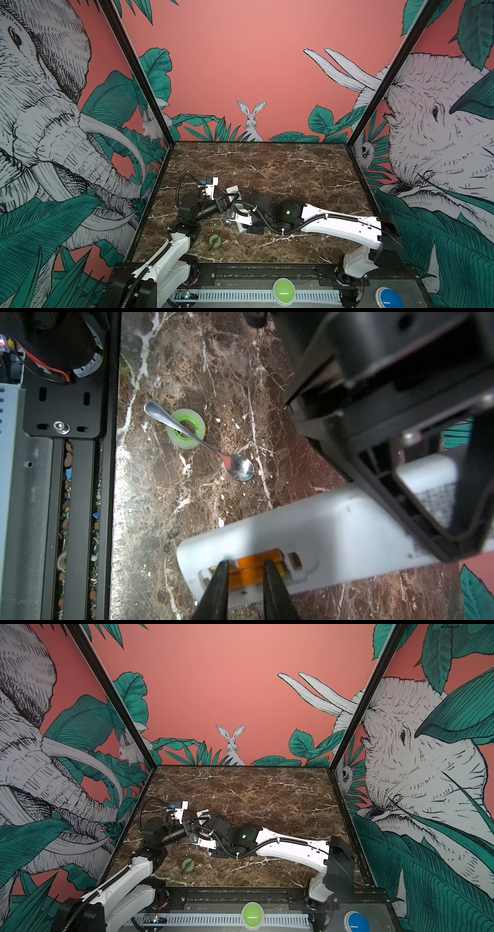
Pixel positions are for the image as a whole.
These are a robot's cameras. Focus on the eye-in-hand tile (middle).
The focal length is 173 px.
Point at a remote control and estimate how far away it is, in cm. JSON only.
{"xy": [320, 525], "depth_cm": 8.7}
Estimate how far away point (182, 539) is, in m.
0.235
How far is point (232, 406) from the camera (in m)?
0.274
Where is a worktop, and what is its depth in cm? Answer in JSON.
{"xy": [187, 503], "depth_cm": 24.0}
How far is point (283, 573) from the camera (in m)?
0.097
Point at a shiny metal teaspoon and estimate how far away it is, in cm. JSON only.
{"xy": [241, 469], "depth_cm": 24.6}
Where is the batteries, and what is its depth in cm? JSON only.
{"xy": [252, 564], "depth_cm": 9.8}
